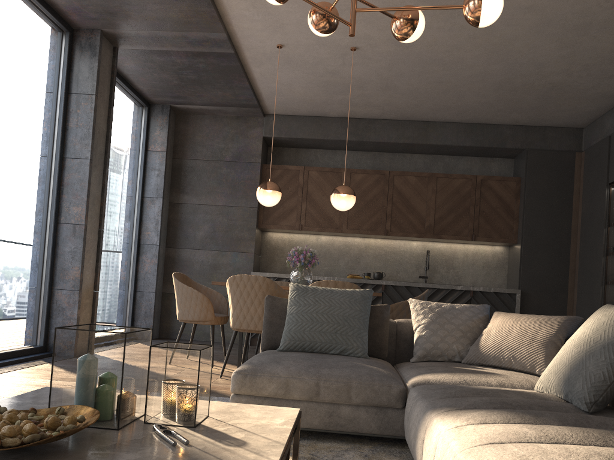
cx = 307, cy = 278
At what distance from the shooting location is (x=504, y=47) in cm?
476

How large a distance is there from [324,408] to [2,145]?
330 centimetres

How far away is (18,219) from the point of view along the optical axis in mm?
4315

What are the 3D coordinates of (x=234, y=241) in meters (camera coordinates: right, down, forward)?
(-0.96, -0.49, 6.97)

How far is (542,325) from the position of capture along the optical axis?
2877 mm

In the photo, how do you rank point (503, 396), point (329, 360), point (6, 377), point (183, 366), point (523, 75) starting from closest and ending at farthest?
1. point (183, 366)
2. point (503, 396)
3. point (329, 360)
4. point (6, 377)
5. point (523, 75)

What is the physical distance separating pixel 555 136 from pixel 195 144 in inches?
183

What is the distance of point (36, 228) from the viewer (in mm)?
4568

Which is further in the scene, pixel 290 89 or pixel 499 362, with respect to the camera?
pixel 290 89

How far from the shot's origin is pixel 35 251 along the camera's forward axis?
4575 mm

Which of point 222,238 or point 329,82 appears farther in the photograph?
point 222,238

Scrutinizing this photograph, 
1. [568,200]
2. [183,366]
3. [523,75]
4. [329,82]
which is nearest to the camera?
[183,366]

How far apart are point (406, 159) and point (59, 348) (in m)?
6.51

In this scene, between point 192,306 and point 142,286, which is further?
point 142,286

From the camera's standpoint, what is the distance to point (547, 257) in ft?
21.8

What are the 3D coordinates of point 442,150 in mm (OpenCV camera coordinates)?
(1808, -1712, 7050)

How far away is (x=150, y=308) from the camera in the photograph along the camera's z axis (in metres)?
6.69

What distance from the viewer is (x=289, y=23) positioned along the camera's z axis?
4599 mm

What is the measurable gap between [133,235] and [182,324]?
2293 millimetres

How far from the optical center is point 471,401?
6.24 feet

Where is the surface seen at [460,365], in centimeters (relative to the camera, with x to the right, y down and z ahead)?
(84, 48, 291)

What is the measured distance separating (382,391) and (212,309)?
2552mm

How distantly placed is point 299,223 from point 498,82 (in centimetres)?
291
